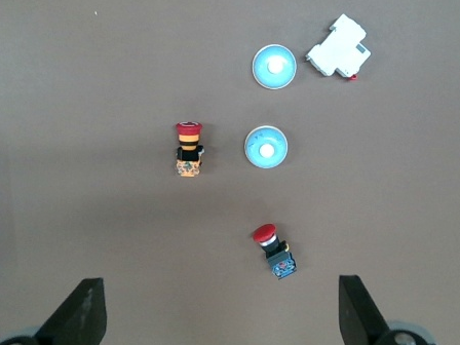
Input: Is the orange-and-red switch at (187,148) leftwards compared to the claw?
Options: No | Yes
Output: Yes
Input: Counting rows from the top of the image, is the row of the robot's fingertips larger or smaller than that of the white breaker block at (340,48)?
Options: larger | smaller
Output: larger
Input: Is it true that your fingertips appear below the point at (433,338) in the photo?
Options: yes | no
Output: no
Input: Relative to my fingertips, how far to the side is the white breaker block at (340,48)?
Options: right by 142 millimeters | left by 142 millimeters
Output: right by 142 millimeters
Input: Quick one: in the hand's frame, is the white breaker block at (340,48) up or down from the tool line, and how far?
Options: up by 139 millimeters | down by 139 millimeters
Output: up by 139 millimeters
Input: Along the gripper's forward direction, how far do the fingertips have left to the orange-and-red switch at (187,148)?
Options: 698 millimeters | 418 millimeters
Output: 418 millimeters
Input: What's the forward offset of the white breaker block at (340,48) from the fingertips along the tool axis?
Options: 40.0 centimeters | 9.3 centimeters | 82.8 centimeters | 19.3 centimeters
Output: 40.0 centimeters
